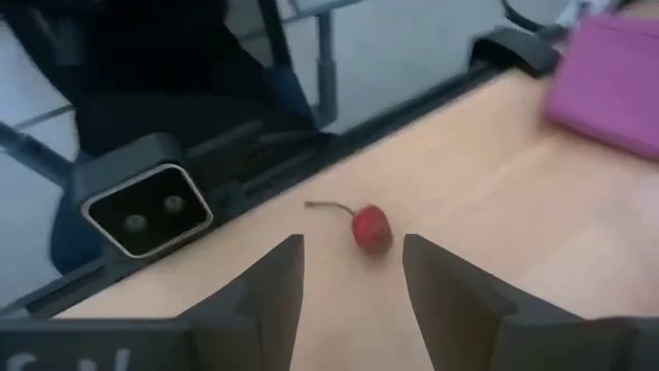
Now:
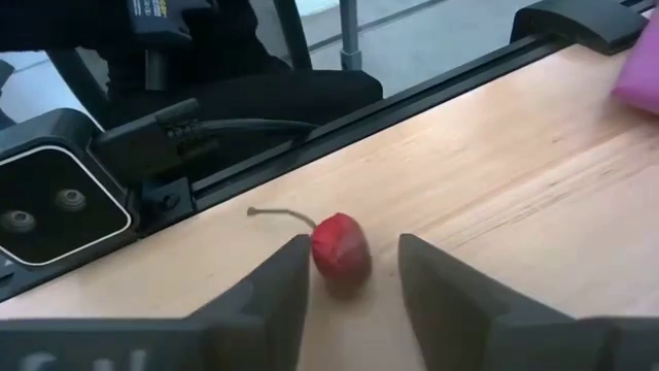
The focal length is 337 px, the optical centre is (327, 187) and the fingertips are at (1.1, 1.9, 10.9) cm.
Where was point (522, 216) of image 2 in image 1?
[490, 202]
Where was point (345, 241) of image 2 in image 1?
[375, 225]
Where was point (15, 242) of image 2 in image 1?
[128, 240]
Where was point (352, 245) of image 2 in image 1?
[380, 227]
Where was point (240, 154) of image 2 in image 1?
[278, 158]
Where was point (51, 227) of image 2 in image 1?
[156, 226]
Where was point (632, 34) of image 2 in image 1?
[549, 65]
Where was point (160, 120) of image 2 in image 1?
[238, 139]
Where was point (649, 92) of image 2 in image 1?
[570, 110]
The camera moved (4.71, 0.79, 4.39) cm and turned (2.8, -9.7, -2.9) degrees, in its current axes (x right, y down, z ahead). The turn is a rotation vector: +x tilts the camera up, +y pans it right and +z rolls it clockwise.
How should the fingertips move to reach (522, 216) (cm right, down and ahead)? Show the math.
Match in image 1: (490, 202)
Lens distortion: small
Without the rotation = (490, 202) rotated by (-2.8, 9.7, 2.9) degrees = (567, 232)
Disparity in x = 567 - 522 = 45 px
Pixels from centre = 567 - 327 = 240 px
Depth = (focal length × move right - pixels from centre × move ahead) / disparity = (337 × 4.71 - 240 × 4.39) / 45 = (1587.27 - 1053.6) / 45 = 533.67 / 45 = 11.9 cm
Right of the camera = (x - centre x) × depth / focal length = (522 - 327) × 11.9 / 337 = 6.9 cm
Down from the camera = (y - centre y) × depth / focal length = (216 - 187) × 11.9 / 337 = 1.0 cm
From the fingertips = (right, down, depth) - fingertips = (6.9, 1.0, 11.9) - (1.1, 1.9, 10.9) = (5.8, -0.9, 1.0) cm
Between the fingers? no
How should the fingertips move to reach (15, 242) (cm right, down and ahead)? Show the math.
Match in image 1: (128, 240)
Lens distortion: small
Without the rotation = (128, 240) rotated by (-2.8, 9.7, 2.9) degrees = (195, 244)
Disparity in x = 195 - 15 = 180 px
Pixels from centre = 195 - 327 = -132 px
Depth = (focal length × move right - pixels from centre × move ahead) / disparity = (337 × 4.71 - (-132) × 4.39) / 180 = (1587.27 - (-579.48)) / 180 = 2166.75 / 180 = 12.0 cm
Right of the camera ≈ -11.3 cm
Down from the camera ≈ 2.0 cm
From the fingertips = (right, down, depth) - fingertips = (-11.3, 2.0, 12.0) - (1.1, 1.9, 10.9) = (-12.4, 0.1, 1.1) cm
Between the fingers? no
